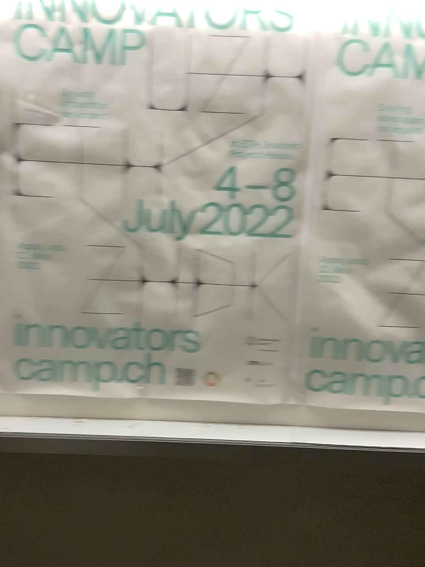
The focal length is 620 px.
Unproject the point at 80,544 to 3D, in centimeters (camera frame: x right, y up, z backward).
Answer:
(-43, -85, -204)

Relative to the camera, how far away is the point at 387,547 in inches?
81.7

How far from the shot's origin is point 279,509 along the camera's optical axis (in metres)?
2.04

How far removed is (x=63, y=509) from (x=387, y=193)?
1.41 meters

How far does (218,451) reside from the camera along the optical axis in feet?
6.07

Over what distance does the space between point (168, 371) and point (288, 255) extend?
1.66 ft

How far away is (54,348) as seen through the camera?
1.87 metres

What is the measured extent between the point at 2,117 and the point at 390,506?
1.69 metres

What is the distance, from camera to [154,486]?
201 cm

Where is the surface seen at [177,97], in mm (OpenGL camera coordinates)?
(-99, 527, -1748)

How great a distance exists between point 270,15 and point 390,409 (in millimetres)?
1218

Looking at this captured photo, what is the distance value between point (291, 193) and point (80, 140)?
0.62 meters

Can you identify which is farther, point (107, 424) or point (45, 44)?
point (107, 424)

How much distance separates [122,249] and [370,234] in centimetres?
73

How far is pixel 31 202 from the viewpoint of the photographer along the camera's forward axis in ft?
5.86

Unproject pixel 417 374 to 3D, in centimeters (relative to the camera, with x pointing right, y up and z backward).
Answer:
(62, -28, -193)

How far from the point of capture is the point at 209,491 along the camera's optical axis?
79.5 inches

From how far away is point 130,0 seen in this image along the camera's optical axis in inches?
66.7

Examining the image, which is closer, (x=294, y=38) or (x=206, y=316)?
(x=294, y=38)

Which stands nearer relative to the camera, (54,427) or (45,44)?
(45,44)

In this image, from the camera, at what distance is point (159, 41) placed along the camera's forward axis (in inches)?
67.5
